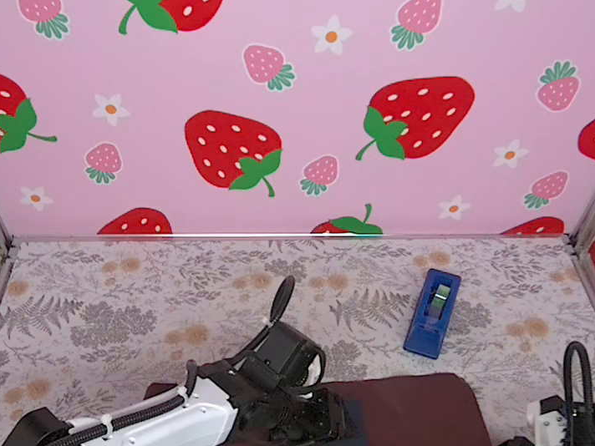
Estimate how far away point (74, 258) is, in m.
1.212
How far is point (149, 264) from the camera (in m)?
1.202
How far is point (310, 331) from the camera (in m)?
1.096
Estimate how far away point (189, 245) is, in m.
1.234
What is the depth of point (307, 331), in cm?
109.7
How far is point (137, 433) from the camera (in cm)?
52.9
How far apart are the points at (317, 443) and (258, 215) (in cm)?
59.2
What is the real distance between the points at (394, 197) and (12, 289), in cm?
76.0
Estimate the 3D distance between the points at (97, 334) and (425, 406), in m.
0.579
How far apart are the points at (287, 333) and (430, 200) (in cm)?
64.8
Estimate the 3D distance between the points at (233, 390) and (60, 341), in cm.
54.9
